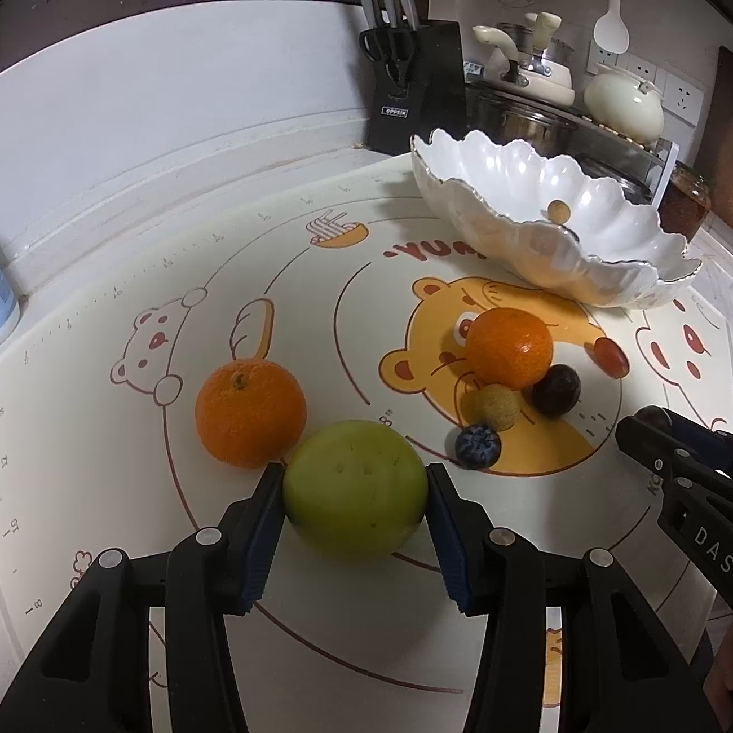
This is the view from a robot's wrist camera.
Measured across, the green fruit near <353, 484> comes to 0.043 meters.
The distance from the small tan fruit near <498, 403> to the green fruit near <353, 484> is 0.090 meters.
